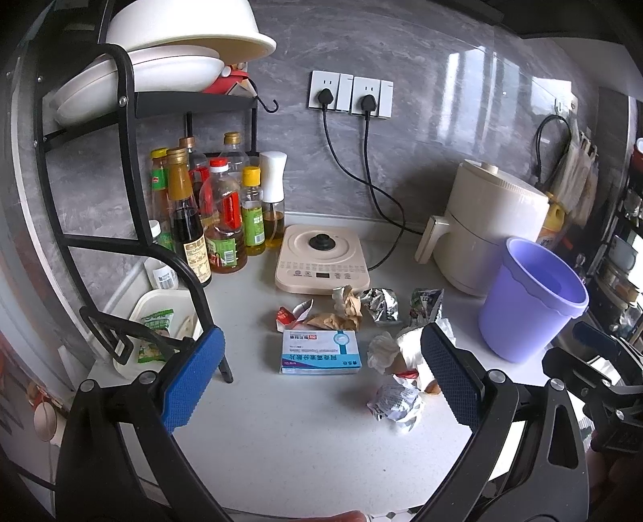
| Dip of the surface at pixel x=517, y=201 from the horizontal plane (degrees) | 88° |
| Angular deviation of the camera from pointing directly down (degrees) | 55° |
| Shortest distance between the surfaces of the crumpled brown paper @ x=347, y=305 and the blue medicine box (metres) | 0.024 m |
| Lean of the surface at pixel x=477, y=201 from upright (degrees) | 1° |
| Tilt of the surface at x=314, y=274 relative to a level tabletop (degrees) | 1° |
